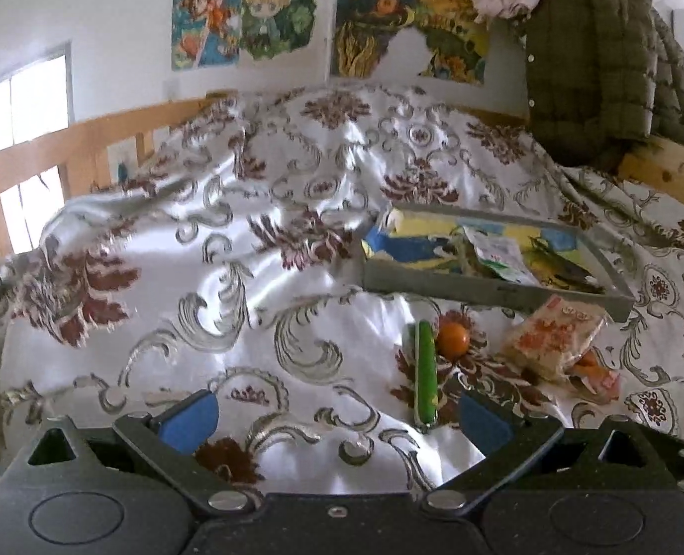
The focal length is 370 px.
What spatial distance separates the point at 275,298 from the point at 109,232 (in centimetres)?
18.5

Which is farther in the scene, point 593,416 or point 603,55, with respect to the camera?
point 603,55

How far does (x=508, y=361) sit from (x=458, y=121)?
26.67 inches

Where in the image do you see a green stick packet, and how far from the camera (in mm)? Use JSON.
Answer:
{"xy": [425, 371], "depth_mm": 291}

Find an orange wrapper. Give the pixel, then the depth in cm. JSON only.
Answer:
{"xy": [595, 376], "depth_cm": 26.4}

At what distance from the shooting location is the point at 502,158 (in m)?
0.748

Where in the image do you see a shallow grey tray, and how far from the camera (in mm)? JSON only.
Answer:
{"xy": [483, 292], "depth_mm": 394}

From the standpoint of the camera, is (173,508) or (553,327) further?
(553,327)

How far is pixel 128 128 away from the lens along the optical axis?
1.873ft

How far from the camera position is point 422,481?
18.3 centimetres

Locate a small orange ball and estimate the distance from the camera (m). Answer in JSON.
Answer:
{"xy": [452, 339], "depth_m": 0.336}

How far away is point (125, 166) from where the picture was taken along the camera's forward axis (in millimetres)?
1156

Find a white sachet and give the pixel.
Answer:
[501, 255]

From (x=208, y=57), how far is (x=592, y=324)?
1.296 m

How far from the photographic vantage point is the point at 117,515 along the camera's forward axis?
4.5cm

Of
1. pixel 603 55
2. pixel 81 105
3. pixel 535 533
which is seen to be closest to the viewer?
pixel 535 533

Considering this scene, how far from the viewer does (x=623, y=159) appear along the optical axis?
692mm

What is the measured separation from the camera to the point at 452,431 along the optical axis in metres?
0.241

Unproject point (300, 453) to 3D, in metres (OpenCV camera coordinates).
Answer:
(-0.023, 0.098, 0.190)

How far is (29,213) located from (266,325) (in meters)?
1.835

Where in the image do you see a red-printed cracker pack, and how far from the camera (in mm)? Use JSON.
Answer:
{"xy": [553, 342], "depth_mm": 302}

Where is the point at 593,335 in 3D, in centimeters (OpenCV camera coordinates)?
(23.8, 5.0, 29.0)

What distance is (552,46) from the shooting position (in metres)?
0.747
